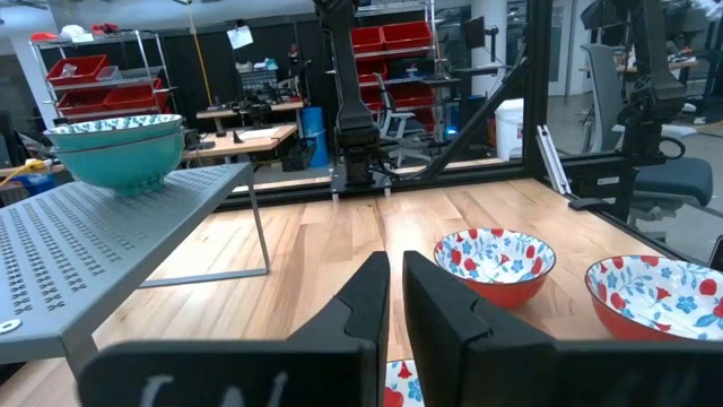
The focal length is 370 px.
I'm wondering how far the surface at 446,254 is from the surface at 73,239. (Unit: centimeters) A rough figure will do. Roughly 34 centimeters in a straight line.
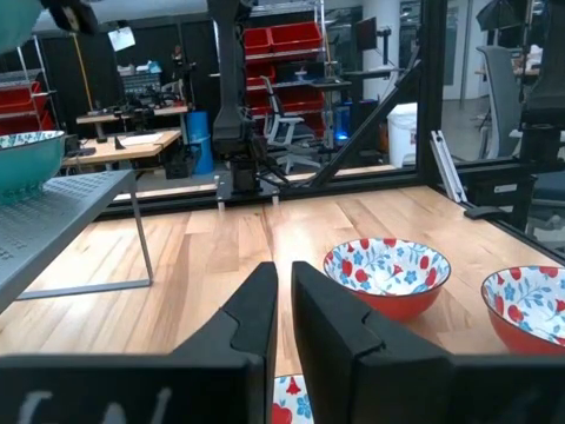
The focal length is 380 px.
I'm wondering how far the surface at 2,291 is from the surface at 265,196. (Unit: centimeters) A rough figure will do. Roughly 59 centimeters in a straight line.
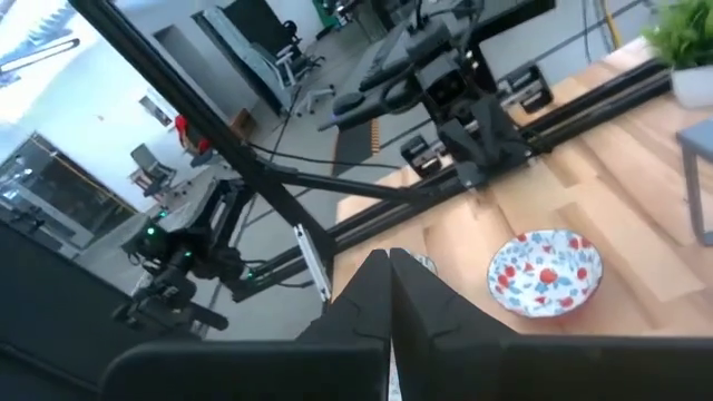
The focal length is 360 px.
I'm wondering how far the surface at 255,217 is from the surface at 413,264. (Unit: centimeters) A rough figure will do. Roughly 352 centimeters in a straight line.
